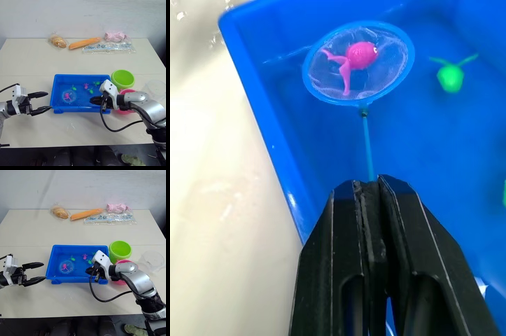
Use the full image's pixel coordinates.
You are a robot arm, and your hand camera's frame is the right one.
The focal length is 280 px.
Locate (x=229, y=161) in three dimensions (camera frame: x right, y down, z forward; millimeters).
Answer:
(-90, -6, 230)

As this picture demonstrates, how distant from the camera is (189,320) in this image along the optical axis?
17.8 centimetres

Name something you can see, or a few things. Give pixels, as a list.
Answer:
- blue-rimmed hoop (357, 61)

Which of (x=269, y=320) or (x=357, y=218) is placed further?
(x=269, y=320)

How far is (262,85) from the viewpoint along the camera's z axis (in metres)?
0.18

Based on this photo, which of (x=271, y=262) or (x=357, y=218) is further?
(x=271, y=262)

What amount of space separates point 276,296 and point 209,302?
0.152ft

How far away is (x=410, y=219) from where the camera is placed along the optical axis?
6.4cm

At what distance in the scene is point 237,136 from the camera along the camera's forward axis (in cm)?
23.9

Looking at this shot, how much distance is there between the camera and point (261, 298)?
176 millimetres

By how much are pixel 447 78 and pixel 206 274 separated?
0.22 meters

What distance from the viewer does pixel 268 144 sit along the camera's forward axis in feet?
0.53

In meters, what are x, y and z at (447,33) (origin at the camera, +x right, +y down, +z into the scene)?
(0.094, -0.115, 0.229)

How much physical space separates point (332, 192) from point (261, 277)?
13.3cm

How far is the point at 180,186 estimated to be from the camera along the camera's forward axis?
8.94 inches

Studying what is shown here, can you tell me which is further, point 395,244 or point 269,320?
point 269,320

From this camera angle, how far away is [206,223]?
0.21 m

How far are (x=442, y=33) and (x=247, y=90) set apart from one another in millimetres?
170
